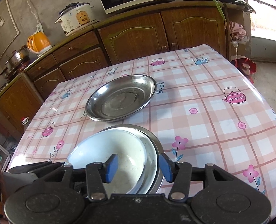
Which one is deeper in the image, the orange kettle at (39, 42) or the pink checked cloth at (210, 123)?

orange kettle

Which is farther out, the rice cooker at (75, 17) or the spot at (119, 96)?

rice cooker at (75, 17)

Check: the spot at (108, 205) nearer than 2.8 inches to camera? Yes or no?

Yes.

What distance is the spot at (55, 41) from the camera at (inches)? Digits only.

44.8

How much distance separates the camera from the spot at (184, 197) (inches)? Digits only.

2.0

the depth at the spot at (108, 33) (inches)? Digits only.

27.3

